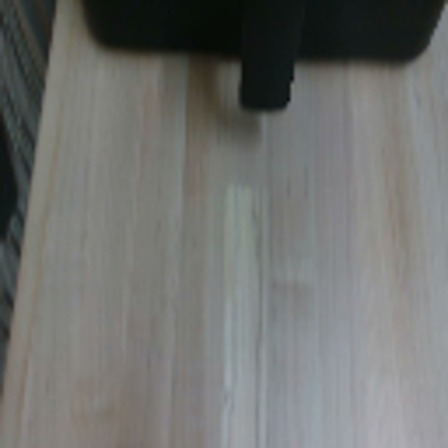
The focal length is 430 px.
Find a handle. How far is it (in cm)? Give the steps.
Location: (267, 71)
Edge pixels: (243, 56), (295, 56)
Apparent span = 295 - 243 = 52 px
Real span ~ 3.3 cm
Depth = focal length * real span / apparent span = 430 * 3.3 / 52 = 27.3 cm
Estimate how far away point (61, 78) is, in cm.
36.4
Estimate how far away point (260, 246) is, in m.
0.325
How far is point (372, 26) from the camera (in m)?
0.345
